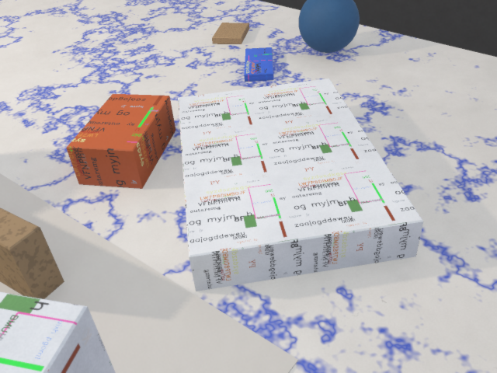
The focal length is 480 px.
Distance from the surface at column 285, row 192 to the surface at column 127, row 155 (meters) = 0.123
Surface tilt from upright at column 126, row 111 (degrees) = 90
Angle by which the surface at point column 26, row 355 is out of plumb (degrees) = 90
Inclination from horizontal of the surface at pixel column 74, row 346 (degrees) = 90
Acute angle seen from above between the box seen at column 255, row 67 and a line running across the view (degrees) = 89
